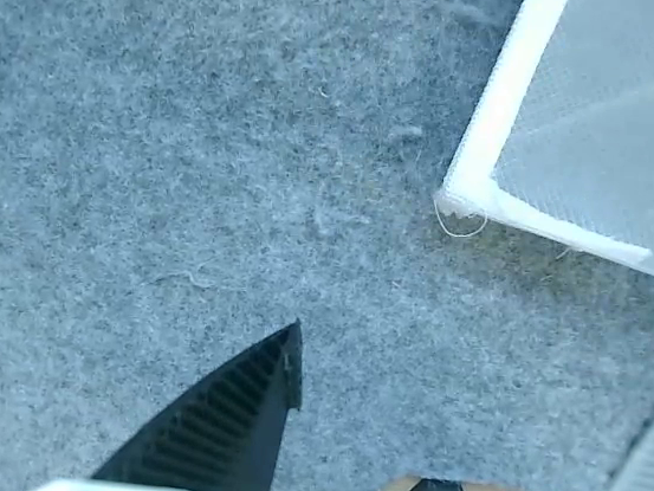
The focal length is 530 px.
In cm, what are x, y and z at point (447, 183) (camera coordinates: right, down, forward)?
(4.1, -2.1, 18.2)

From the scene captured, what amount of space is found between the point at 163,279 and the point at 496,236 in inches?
4.85

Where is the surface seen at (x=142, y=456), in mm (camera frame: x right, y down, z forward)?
(-30, 34, 86)

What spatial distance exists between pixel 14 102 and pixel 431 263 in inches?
6.45

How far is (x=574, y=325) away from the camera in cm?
18.8

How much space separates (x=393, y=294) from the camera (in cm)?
19.4

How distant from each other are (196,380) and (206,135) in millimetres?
95

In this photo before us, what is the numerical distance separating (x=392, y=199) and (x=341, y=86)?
42 mm

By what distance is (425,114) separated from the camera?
181mm

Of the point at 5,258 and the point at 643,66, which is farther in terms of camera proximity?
the point at 5,258

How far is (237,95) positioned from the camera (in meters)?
0.187

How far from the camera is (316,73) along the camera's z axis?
7.18 inches

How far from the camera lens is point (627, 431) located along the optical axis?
19.3 centimetres

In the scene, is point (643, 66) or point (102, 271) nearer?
point (643, 66)

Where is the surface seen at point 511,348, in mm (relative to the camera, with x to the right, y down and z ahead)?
(66, 37, 192)

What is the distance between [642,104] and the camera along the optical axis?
0.564 ft

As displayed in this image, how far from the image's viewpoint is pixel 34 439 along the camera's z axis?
22.6cm

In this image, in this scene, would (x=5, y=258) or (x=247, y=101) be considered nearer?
(x=247, y=101)

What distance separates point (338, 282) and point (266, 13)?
0.313 ft

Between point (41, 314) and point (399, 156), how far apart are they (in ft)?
0.506

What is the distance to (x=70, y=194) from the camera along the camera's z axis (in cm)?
20.2
